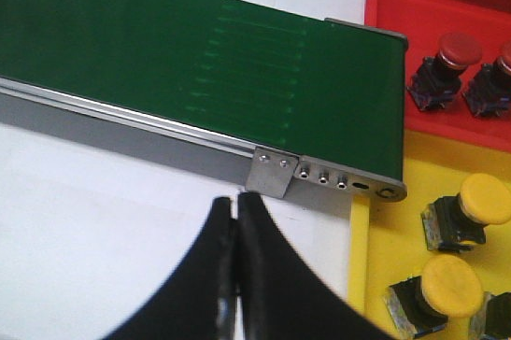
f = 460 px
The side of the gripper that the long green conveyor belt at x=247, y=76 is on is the right.
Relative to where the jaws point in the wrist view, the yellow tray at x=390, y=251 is 17.2 cm down.
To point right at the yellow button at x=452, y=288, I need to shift 13.6 cm to the right and 13.8 cm down.
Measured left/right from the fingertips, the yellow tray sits 12.6 cm to the right.
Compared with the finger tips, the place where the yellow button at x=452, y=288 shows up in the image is lower.
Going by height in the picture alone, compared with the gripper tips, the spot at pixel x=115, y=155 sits higher.
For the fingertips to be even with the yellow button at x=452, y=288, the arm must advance 13.0 cm.
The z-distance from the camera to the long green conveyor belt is 38.1 cm.
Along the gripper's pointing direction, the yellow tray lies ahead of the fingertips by 20.9 cm.
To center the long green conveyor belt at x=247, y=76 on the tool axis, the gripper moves 1.1 cm to the right and 3.9 cm down.
